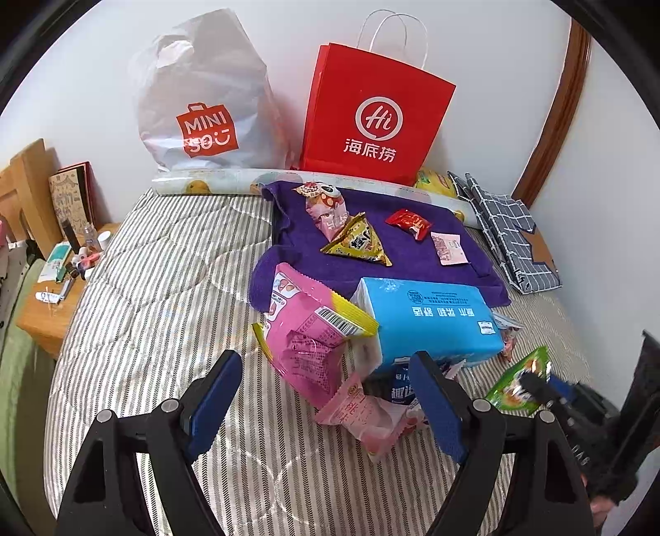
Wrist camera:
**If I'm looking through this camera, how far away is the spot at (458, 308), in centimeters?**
22.9

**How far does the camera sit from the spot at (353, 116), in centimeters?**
35.5

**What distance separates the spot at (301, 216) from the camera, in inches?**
14.5

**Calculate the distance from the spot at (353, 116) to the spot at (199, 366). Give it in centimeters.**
42.1

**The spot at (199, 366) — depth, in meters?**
0.200

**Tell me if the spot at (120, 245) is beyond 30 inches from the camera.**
nope

